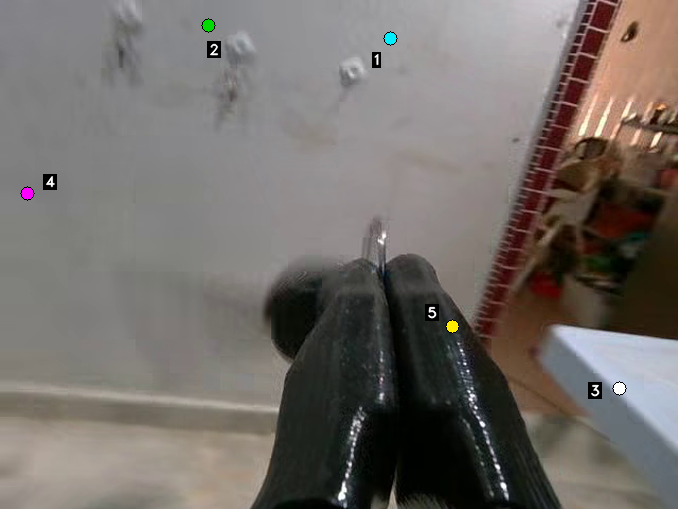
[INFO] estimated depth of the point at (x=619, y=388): 37 centimetres
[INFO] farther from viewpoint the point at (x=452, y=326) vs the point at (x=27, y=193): the point at (x=27, y=193)
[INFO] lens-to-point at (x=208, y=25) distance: 87 centimetres
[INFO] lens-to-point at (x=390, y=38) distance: 91 centimetres
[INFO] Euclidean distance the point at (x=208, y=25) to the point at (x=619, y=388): 91 centimetres
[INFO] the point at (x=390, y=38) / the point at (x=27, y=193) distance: 84 centimetres
